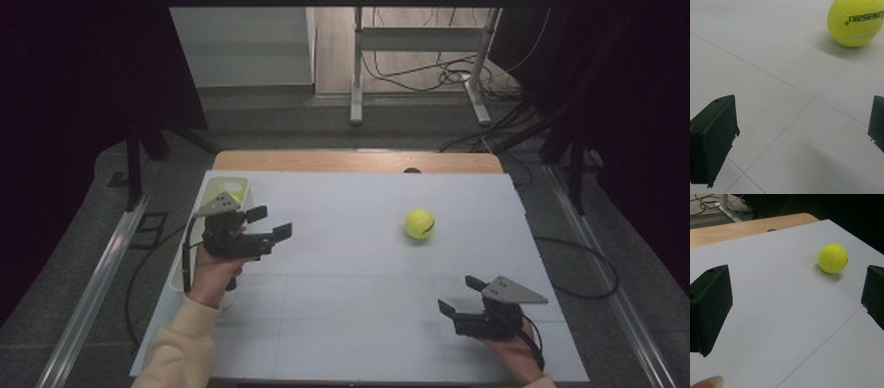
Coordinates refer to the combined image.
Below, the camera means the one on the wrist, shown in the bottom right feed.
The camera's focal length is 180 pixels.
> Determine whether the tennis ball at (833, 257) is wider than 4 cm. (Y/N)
Y
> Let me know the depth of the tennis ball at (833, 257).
14.5 in, roughly.
